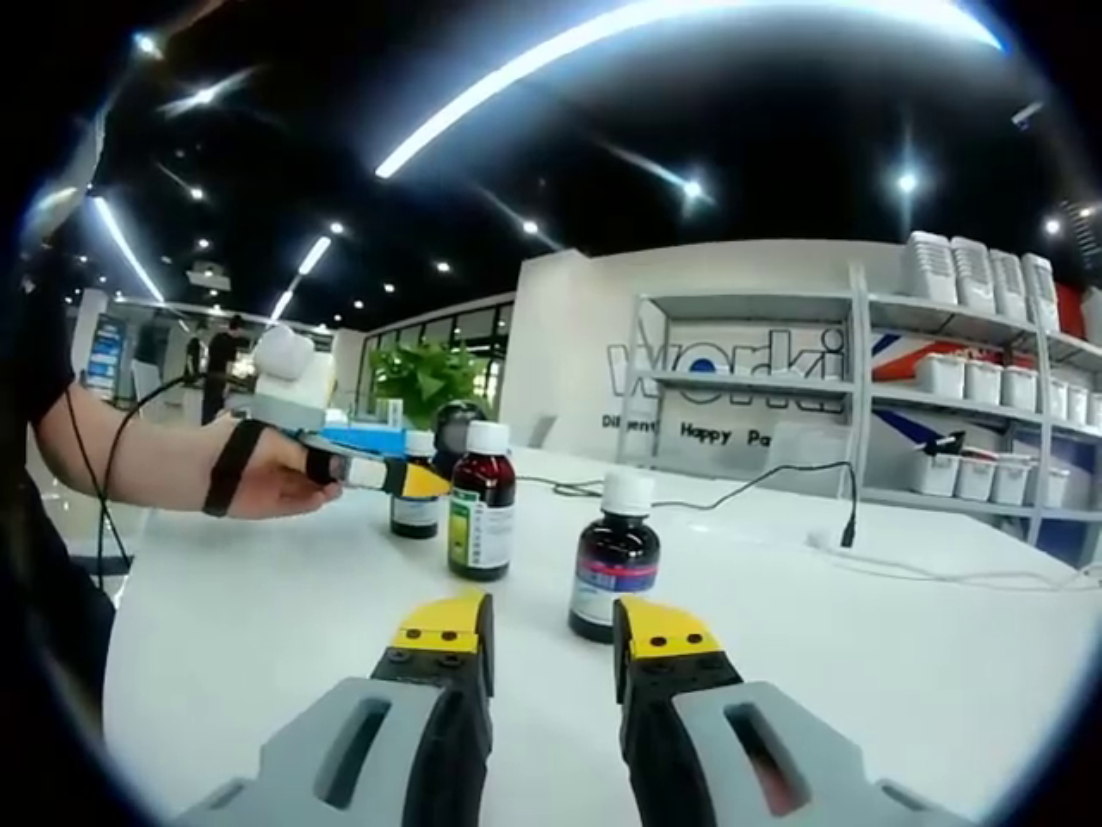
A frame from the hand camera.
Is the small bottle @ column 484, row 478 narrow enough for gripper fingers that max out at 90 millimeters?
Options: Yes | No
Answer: Yes
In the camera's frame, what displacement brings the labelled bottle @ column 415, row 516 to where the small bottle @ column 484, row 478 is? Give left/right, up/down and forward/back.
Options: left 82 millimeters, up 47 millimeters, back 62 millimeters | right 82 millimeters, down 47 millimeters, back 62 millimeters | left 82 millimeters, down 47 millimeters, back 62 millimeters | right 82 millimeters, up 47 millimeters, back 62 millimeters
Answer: right 82 millimeters, up 47 millimeters, back 62 millimeters
